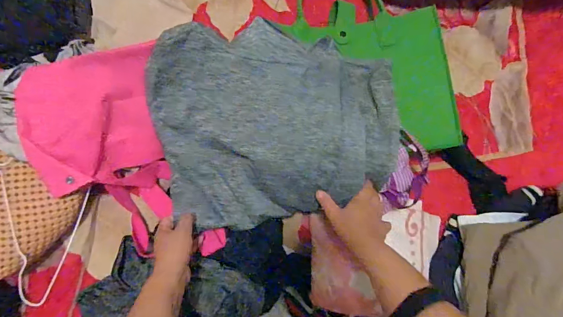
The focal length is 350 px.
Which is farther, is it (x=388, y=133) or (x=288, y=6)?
(x=288, y=6)

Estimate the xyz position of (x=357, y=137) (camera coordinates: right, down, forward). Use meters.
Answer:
(0.118, -0.032, 0.538)

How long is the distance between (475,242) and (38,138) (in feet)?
2.35

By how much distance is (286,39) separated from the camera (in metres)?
0.59

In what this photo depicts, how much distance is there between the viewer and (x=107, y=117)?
0.56 meters

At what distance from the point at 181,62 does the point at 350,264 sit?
1.446 ft

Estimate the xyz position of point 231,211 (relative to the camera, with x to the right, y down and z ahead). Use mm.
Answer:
(-80, 86, 565)

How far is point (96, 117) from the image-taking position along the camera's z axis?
550 millimetres

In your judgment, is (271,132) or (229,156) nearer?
(271,132)

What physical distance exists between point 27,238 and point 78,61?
0.961 ft

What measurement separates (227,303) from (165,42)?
43.7cm

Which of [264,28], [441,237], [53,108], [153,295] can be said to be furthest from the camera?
[441,237]

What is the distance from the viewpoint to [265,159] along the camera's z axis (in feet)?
1.78

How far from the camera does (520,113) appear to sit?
0.71m

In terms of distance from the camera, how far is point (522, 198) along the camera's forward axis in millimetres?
666

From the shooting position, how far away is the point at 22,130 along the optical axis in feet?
1.65

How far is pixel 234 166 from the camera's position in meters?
0.59

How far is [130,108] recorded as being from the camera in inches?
22.98

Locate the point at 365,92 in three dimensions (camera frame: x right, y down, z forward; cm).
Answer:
(13.8, -10.7, 56.9)

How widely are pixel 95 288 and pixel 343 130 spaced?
1.680 feet

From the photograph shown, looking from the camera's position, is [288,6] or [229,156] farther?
[288,6]

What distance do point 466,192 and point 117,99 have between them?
2.173ft

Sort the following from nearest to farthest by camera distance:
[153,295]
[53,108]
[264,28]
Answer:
1. [153,295]
2. [53,108]
3. [264,28]
